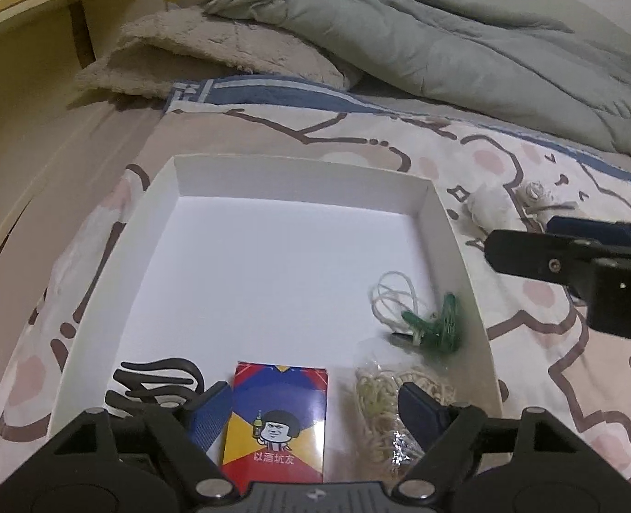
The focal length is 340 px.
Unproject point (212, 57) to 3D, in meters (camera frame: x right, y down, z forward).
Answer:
(-0.164, -0.332, 0.476)

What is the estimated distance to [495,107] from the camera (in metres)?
0.599

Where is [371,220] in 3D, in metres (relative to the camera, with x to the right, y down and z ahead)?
(0.058, -0.038, 0.356)

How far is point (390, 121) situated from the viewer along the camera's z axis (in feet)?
1.601

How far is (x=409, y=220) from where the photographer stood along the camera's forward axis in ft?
1.189

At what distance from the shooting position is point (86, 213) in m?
0.347

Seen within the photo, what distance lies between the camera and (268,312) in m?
0.268

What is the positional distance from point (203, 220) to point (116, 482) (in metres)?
0.305

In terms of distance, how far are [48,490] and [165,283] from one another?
24.8cm

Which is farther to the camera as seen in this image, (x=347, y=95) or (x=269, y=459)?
(x=347, y=95)

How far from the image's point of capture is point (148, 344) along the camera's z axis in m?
0.235

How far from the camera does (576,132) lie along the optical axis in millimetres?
593

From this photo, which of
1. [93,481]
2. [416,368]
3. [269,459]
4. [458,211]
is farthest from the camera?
[458,211]

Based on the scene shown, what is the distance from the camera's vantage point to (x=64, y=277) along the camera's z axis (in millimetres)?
241

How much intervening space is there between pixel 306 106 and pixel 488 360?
0.446 m

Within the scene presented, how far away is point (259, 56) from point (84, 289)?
0.442 metres

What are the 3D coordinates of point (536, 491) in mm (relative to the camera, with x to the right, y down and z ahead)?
(43, 43, 44)

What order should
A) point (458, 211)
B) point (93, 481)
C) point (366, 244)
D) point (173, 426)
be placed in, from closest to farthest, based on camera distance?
point (93, 481)
point (173, 426)
point (366, 244)
point (458, 211)

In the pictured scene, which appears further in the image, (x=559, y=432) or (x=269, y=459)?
(x=269, y=459)

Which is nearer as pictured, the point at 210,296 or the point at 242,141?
the point at 210,296

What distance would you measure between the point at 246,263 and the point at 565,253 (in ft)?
0.826

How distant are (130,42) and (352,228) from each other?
55.2 cm

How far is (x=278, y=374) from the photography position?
20.8 centimetres
